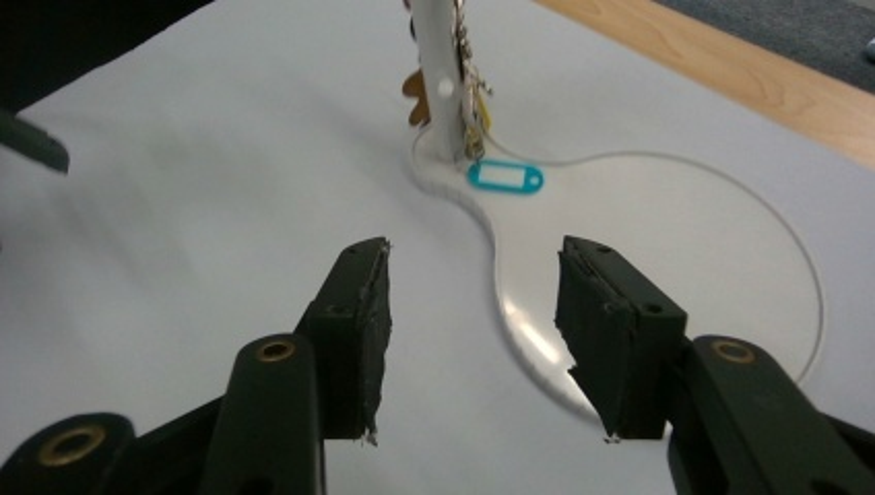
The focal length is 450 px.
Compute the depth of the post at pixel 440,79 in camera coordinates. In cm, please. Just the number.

24.1

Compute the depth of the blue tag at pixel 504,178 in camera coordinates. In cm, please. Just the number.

28.9

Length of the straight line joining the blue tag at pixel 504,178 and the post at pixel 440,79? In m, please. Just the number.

0.078

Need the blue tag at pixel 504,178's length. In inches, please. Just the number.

1.9

